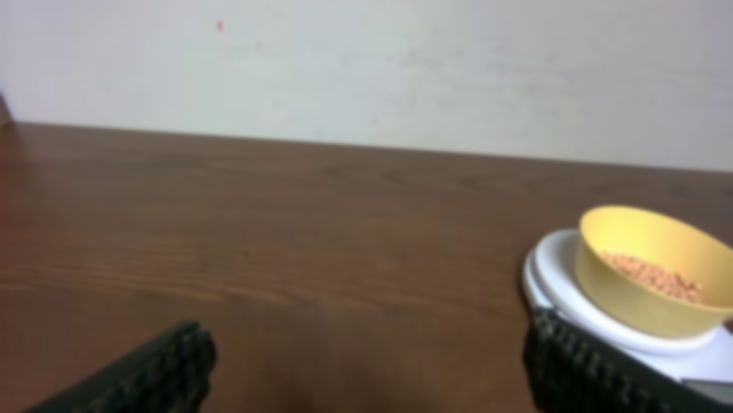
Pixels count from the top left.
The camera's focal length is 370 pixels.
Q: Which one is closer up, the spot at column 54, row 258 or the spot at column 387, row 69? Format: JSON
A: {"value": "spot at column 54, row 258"}
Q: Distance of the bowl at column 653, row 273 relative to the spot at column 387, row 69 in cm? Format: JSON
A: {"value_cm": 41.4}
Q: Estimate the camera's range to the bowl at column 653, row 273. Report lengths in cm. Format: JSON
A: {"value_cm": 31.3}
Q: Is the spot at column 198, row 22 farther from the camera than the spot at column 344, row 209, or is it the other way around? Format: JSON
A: {"value": "spot at column 198, row 22"}
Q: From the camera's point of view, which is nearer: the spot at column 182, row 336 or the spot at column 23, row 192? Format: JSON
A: {"value": "spot at column 182, row 336"}
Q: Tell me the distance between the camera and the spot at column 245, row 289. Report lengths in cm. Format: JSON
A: {"value_cm": 32.3}
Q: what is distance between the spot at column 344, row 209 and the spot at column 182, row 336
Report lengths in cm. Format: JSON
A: {"value_cm": 36.2}
